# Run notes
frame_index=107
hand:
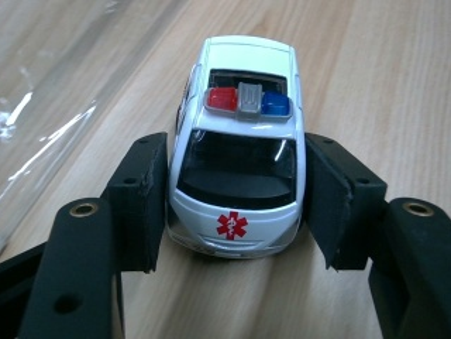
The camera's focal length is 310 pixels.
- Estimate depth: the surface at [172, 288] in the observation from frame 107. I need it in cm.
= 10.0
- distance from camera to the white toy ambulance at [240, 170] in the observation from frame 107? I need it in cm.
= 8.8
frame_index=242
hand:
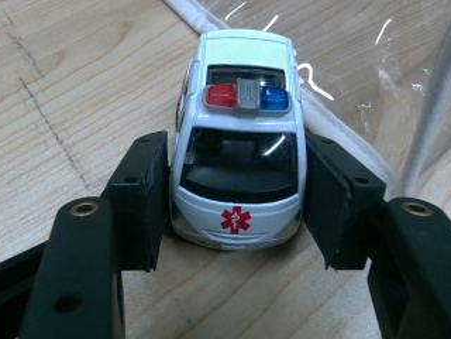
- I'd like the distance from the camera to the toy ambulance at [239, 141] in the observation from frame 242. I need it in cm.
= 8.8
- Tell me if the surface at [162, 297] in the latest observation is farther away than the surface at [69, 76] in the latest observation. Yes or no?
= No
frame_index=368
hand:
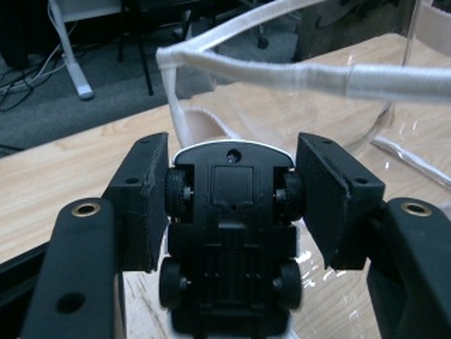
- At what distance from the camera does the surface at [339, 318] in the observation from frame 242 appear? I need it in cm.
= 9.4
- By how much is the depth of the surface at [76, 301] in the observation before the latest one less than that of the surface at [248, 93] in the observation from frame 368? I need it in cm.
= 38.5
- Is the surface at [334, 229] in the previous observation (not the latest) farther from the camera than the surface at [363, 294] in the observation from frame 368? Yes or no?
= No
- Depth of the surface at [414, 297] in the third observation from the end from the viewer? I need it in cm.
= 5.5
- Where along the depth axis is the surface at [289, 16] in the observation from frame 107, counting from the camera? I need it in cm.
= 15.7
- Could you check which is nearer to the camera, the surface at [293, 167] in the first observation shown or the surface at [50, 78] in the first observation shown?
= surface at [293, 167] in the first observation shown
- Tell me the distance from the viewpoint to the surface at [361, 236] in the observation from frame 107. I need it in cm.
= 7.6
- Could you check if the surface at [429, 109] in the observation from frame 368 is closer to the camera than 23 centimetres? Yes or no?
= No
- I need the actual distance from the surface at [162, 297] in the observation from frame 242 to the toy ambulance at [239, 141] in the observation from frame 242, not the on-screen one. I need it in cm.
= 5.3
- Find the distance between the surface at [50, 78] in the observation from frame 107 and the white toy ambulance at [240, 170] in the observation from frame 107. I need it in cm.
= 10.3
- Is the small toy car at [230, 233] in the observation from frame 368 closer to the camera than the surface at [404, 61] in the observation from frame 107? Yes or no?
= Yes
